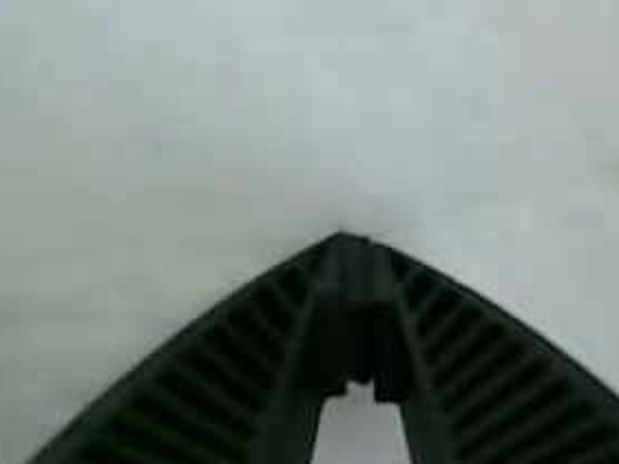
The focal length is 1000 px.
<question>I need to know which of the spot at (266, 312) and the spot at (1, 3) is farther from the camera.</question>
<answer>the spot at (1, 3)</answer>
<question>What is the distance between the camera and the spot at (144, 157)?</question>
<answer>roughly 0.141 metres</answer>
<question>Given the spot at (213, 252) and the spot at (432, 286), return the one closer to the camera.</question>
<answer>the spot at (432, 286)</answer>
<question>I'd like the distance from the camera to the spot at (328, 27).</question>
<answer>roughly 0.133 metres</answer>
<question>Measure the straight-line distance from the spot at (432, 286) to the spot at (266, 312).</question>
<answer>roughly 0.019 metres</answer>
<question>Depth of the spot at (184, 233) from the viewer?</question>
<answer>roughly 0.143 metres</answer>
